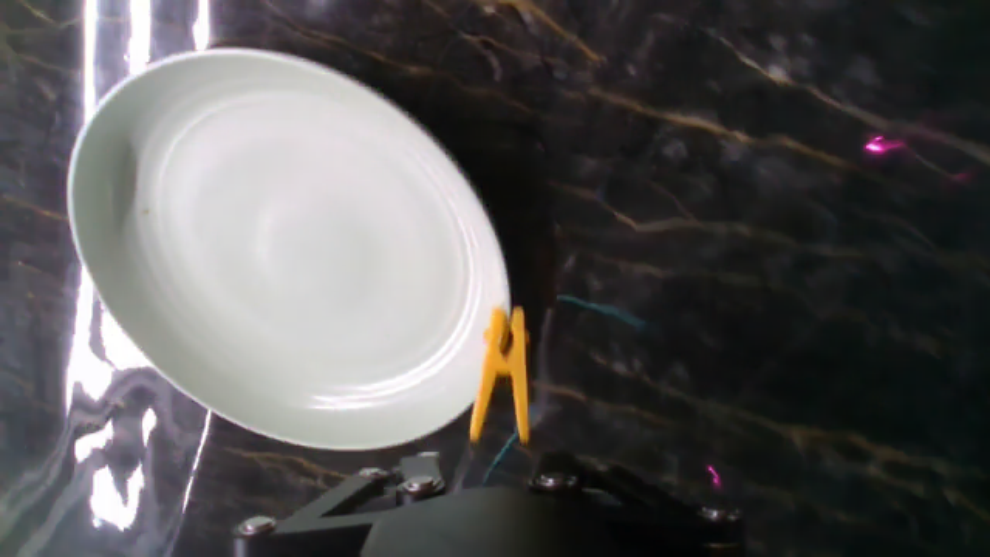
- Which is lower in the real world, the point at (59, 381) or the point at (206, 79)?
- the point at (59, 381)
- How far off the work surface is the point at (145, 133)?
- approx. 1.8 centimetres
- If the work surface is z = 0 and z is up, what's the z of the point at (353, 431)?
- approx. 1.8 centimetres
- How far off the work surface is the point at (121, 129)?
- approx. 2.3 centimetres
